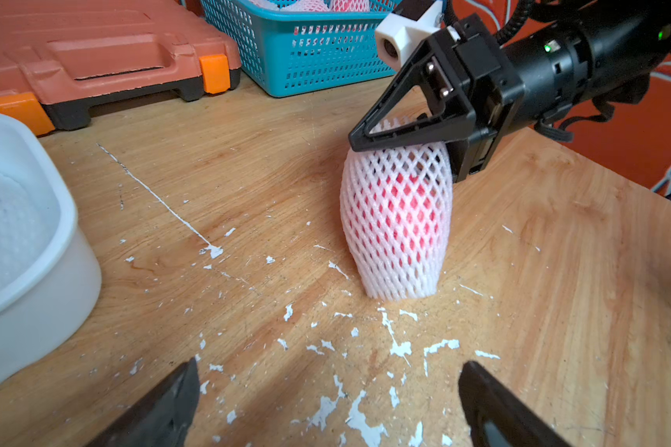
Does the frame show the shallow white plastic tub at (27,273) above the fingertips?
Yes
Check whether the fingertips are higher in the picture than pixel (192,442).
Yes
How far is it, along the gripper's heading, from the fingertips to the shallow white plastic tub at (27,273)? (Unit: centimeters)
2.8 cm
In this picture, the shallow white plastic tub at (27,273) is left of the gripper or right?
Left
